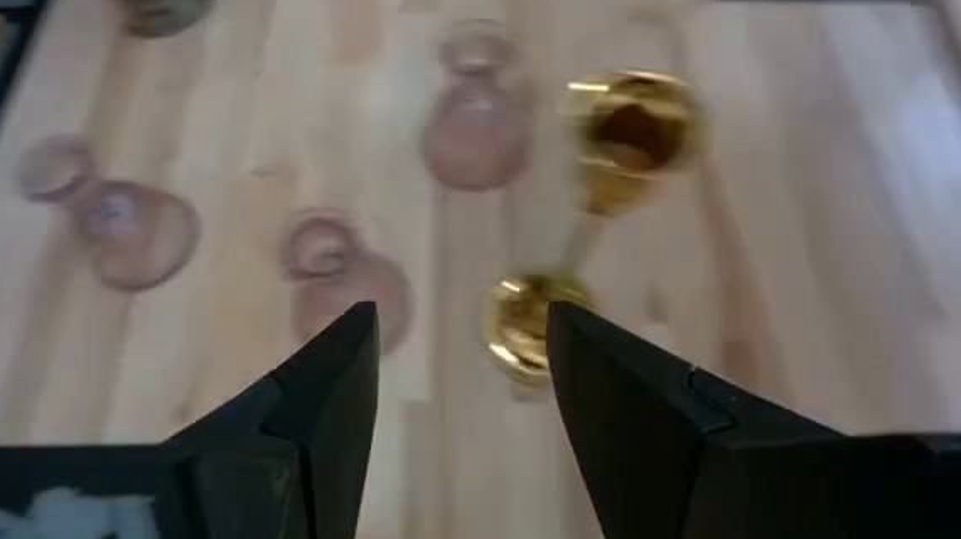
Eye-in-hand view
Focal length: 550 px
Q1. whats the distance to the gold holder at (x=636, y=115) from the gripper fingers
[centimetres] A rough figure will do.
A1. Distance from the claw tips to the gold holder at (x=636, y=115) is estimated at 7 centimetres.

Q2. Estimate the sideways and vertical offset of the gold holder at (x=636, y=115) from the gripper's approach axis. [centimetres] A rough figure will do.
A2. The alignment correction needed for the gold holder at (x=636, y=115) in gripper coordinates is 4 centimetres to the right and 4 centimetres up.

